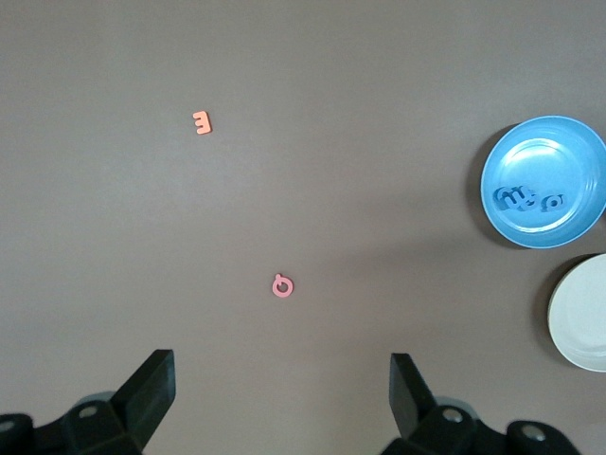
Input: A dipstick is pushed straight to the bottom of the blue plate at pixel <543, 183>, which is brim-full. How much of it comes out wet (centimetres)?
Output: About 1.9 cm
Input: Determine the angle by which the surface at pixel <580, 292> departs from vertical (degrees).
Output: About 85 degrees
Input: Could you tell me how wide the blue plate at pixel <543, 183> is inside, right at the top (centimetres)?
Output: About 19.0 cm
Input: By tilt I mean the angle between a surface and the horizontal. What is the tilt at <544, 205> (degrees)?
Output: About 2 degrees
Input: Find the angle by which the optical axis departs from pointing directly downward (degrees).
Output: About 8 degrees
